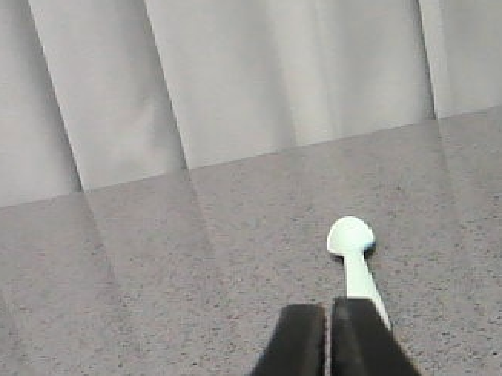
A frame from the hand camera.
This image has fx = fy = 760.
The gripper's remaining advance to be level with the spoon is 0.36 meters.
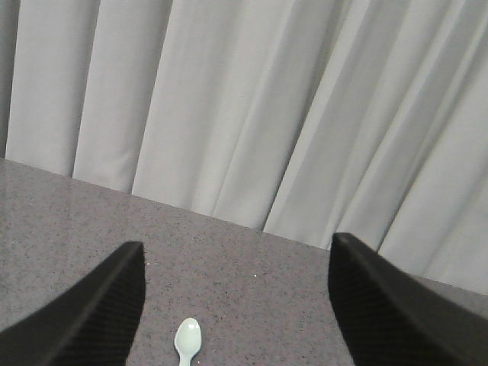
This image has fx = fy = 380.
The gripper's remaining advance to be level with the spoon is 0.26 meters.
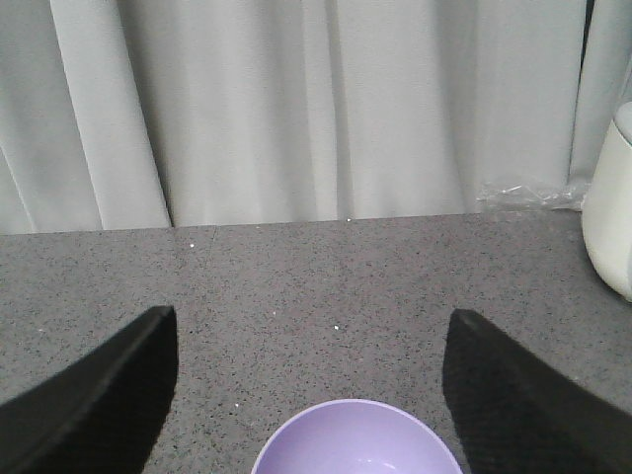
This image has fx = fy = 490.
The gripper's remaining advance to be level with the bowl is 0.17 meters.
